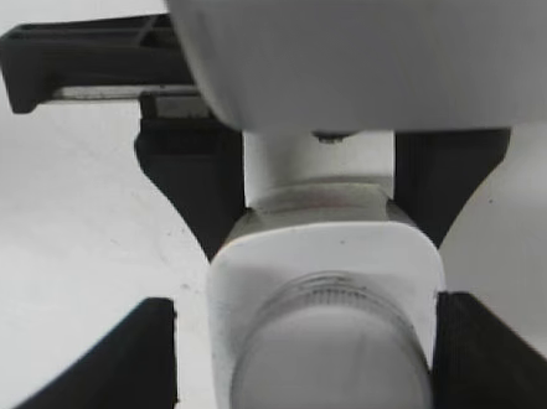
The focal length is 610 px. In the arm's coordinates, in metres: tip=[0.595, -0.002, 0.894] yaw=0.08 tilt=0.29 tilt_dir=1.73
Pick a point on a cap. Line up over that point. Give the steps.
Cap: at (331, 399)
Where the gripper would land: (305, 340)
Error right in the image ~ 0.004 m
Error up in the image ~ -0.008 m
Image right, in the arm's axes = (cos(yaw), sin(yaw)) = (cos(0.08), sin(0.08)) = (0.997, 0.080)
Image up, in the arm's axes = (-sin(yaw), cos(yaw)) = (-0.080, 0.997)
Move = error right * image right + error up * image up = 0.004 * (0.997, 0.080) + (-0.008) * (-0.080, 0.997) = (0.005, -0.008) m
Goal = tip + move = (0.595, -0.002) + (0.005, -0.008) = (0.600, -0.010) m
Distance to move = sqrt(0.005**2 + (-0.008)**2) = 0.009 m
Lined up to begin with (within 0.02 m)? 0.009 < 0.02, so yes
